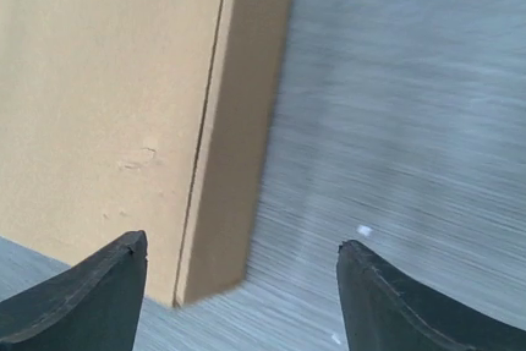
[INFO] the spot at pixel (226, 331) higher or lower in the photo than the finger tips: lower
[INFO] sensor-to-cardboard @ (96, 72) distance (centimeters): 25
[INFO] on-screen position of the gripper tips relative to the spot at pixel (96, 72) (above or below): below
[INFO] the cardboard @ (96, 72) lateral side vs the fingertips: left
